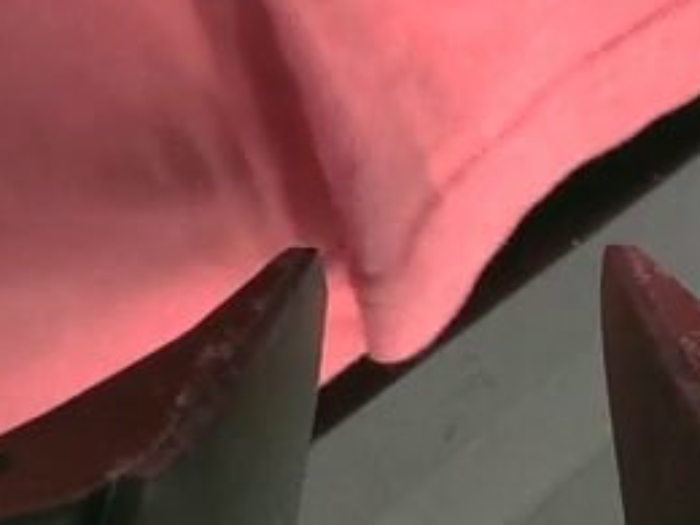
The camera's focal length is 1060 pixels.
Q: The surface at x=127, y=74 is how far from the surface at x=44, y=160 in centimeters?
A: That's roughly 1.5 centimeters.
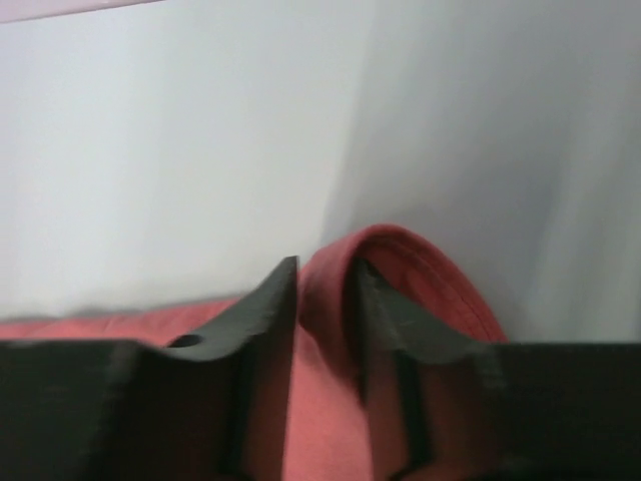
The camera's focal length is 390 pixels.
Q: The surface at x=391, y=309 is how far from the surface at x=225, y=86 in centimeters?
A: That's roughly 22.7 centimeters.
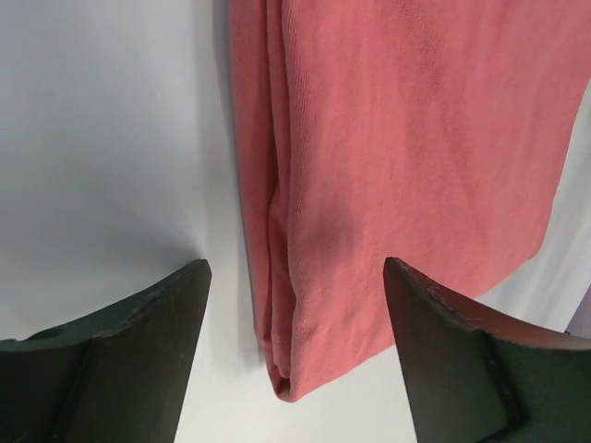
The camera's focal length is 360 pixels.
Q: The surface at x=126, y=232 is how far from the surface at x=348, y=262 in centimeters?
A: That's roughly 9.7 centimeters.
